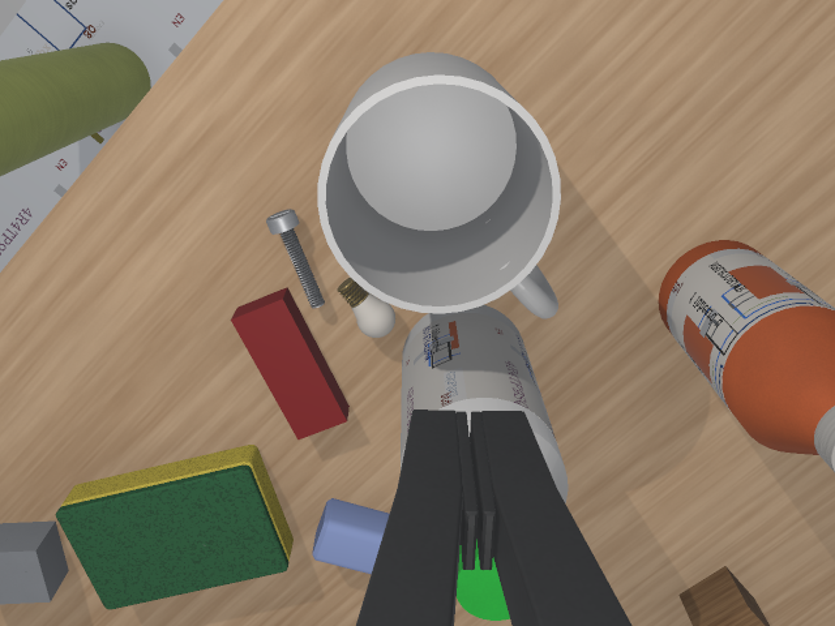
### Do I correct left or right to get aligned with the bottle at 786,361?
Right

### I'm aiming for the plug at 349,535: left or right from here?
Left

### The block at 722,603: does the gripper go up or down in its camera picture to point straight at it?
Down

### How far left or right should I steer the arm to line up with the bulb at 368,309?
Left 1.3 inches

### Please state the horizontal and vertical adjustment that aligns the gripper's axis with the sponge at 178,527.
Left 5.6 inches, then down 8.2 inches

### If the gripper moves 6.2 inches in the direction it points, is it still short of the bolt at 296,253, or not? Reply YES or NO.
YES

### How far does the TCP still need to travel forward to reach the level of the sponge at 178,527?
9.3 inches

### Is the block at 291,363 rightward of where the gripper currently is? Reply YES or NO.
NO

